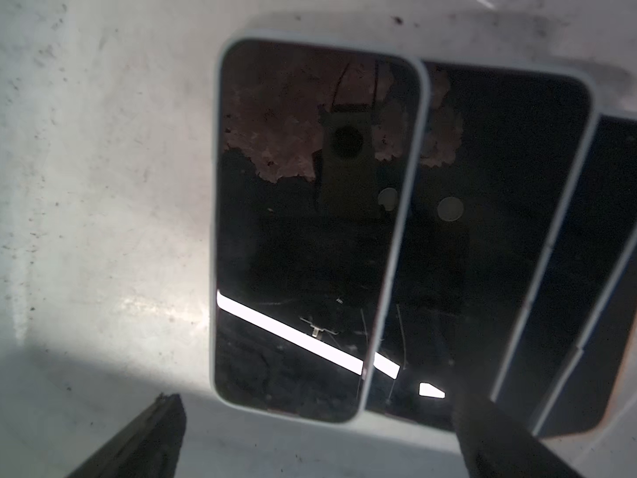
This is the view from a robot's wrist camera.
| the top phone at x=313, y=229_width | 74 mm. |
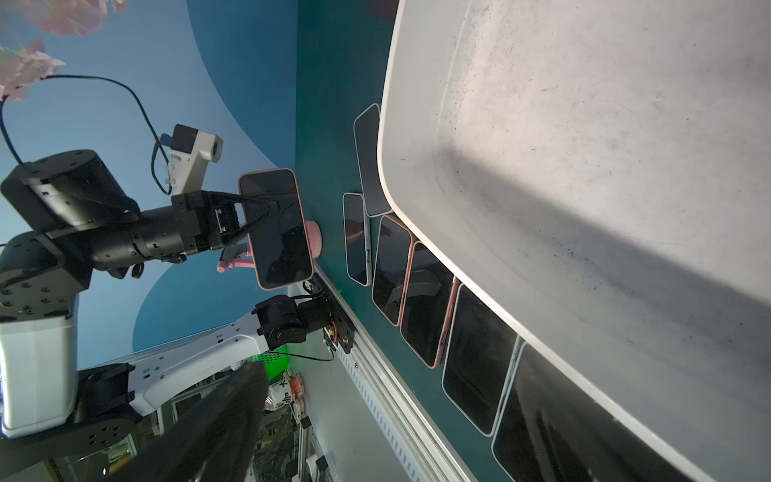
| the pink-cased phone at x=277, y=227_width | 68 mm. |
